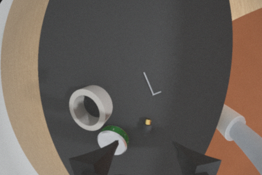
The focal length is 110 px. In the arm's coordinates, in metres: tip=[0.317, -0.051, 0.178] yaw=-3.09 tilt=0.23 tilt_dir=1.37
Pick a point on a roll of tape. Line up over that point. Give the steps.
Roll of tape: at (82, 111)
Spot straight below the gripper: (148, 111)
Offset right in the image ≈ -0.177 m
Offset up in the image ≈ -0.002 m
Image right, in the arm's axes = (cos(yaw), sin(yaw)) = (cos(-3.09), sin(-3.09)) = (-0.999, -0.052)
Image up, in the arm's axes = (-sin(yaw), cos(yaw)) = (0.052, -0.999)
Move = offset right · image right + offset up · image up = -0.177 · (-0.999, -0.052) + (-0.002) · (0.052, -0.999) = (0.177, 0.011) m
Target = tip + move = (0.317, -0.051) + (0.177, 0.011) = (0.494, -0.040) m
Length of the move = √(0.177² + 0.011²) = 0.177 m
Lined up already (within 0.02 m)? 0.177 ≥ 0.02, so no
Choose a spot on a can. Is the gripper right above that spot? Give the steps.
Can: at (112, 136)
Spot straight below the gripper: (148, 111)
Offset right in the image ≈ -0.087 m
Offset up in the image ≈ -0.056 m
Image right, in the arm's axes = (cos(yaw), sin(yaw)) = (cos(-3.09), sin(-3.09)) = (-0.999, -0.052)
Image up, in the arm's axes = (-sin(yaw), cos(yaw)) = (0.052, -0.999)
Move = offset right · image right + offset up · image up = -0.087 · (-0.999, -0.052) + (-0.056) · (0.052, -0.999) = (0.084, 0.060) m
Target = tip + move = (0.317, -0.051) + (0.084, 0.060) = (0.401, 0.009) m
Length of the move = √(0.084² + 0.060²) = 0.103 m
Lined up (within 0.02 m)? 0.103 ≥ 0.02, so no
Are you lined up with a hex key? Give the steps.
Hex key: at (150, 86)
Spot straight below the gripper: (148, 111)
Offset right in the image ≈ 0.002 m
Offset up in the image ≈ 0.063 m
Image right, in the arm's axes = (cos(yaw), sin(yaw)) = (cos(-3.09), sin(-3.09)) = (-0.999, -0.052)
Image up, in the arm's axes = (-sin(yaw), cos(yaw)) = (0.052, -0.999)
Move = offset right · image right + offset up · image up = 0.002 · (-0.999, -0.052) + 0.063 · (0.052, -0.999) = (0.001, -0.063) m
Target = tip + move = (0.317, -0.051) + (0.001, -0.063) = (0.318, -0.114) m
Length of the move = √(0.001² + (-0.063)²) = 0.063 m
Lined up (within 0.02 m)? 0.063 ≥ 0.02, so no
